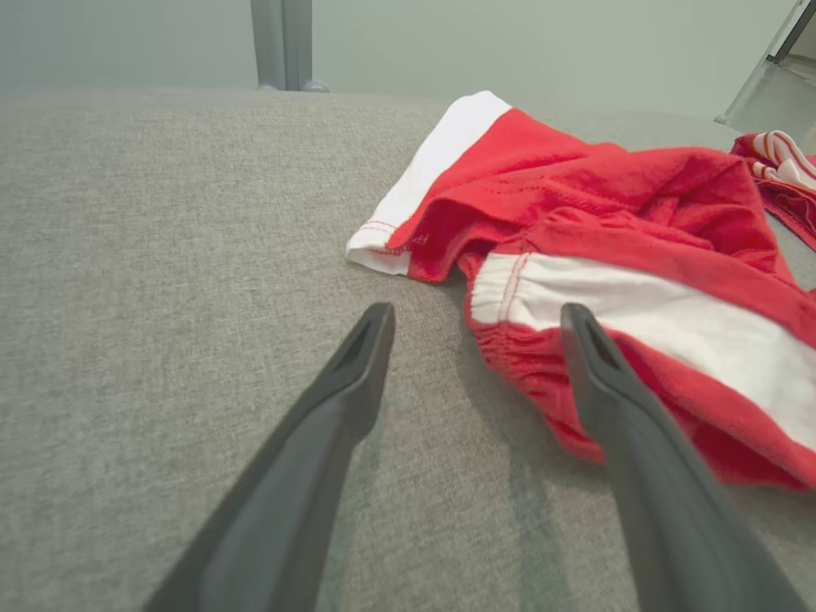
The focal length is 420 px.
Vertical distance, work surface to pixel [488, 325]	3.1 cm
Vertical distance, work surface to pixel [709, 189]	6.0 cm
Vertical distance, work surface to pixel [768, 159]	1.7 cm
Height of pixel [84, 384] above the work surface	0.0 cm
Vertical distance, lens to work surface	12.0 cm
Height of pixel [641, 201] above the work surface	5.3 cm
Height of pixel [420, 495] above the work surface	0.0 cm
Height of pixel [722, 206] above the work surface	5.8 cm
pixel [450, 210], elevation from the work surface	3.5 cm
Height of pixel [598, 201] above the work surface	5.2 cm
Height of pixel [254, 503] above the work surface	5.0 cm
